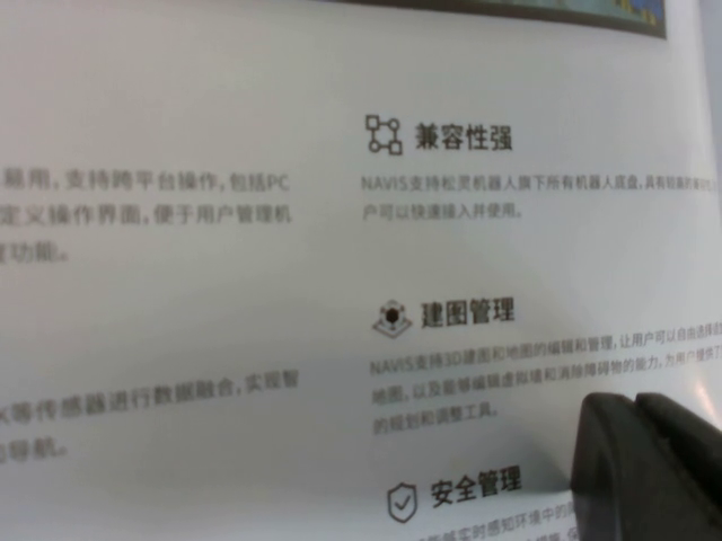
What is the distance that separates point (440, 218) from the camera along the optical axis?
11.6cm

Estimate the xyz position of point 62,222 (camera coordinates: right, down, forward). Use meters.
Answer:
(-0.040, -0.008, 0.092)

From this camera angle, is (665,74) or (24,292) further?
(665,74)

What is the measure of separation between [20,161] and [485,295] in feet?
0.24

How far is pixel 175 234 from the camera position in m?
0.10

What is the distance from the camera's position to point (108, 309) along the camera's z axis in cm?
9.3

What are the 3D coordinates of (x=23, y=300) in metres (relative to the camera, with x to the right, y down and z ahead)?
(-0.043, 0.003, 0.090)

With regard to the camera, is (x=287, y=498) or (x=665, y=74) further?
(x=665, y=74)

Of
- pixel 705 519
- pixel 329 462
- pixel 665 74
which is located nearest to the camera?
pixel 705 519

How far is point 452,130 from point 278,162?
0.109 feet

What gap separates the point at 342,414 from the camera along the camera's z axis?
0.10 meters

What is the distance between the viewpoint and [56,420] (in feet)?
0.30

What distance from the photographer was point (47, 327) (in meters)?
0.09

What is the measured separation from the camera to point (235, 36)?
104mm

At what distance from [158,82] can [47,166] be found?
20 millimetres

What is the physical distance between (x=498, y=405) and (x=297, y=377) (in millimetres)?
37

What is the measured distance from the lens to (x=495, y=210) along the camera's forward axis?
12.2cm

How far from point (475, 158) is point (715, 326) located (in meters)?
0.07

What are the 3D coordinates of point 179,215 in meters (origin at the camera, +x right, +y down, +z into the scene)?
(-0.025, -0.009, 0.098)

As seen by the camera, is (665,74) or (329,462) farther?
(665,74)

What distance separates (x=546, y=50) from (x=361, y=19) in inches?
1.56

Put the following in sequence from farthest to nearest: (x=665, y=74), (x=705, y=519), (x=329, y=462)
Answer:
(x=665, y=74)
(x=329, y=462)
(x=705, y=519)

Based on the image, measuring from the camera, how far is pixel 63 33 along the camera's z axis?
0.310 feet
